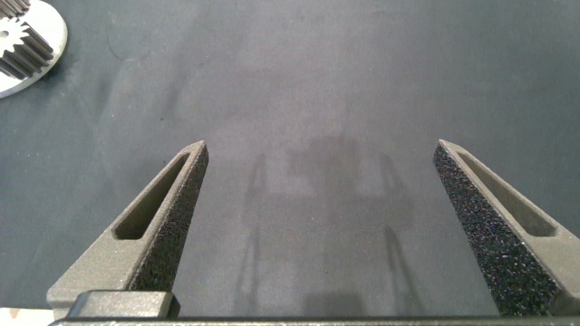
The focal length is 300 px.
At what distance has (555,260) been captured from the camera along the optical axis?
0.070m

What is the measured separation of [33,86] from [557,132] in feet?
1.624

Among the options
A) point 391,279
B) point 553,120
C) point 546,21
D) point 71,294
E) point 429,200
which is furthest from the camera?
point 546,21

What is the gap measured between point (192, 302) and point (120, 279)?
166mm

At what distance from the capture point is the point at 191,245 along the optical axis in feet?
0.746

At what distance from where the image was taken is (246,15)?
1.051ft

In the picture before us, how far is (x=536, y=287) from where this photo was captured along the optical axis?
71mm

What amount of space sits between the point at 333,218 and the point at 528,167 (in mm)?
164

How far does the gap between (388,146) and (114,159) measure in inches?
9.47

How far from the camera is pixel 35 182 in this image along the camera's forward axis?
25.7 centimetres

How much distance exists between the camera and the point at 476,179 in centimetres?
9.8

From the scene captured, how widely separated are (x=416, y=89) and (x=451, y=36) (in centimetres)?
7.7

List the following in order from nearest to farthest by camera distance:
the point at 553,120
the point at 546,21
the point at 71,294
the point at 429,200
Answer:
the point at 71,294
the point at 429,200
the point at 553,120
the point at 546,21

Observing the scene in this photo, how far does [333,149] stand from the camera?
9.91 inches

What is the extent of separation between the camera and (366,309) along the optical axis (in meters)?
0.203

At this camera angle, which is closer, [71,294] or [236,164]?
[71,294]

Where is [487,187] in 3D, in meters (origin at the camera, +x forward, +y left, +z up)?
(0.095, -0.063, -0.008)

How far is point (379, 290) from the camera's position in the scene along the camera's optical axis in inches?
8.17

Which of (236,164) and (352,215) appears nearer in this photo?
(352,215)

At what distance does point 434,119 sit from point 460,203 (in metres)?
0.174

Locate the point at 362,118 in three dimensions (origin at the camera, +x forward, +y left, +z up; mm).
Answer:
(262, -60, 40)

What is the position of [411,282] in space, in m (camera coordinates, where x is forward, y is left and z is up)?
(0.208, -0.084, -0.085)

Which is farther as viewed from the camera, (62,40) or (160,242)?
(62,40)
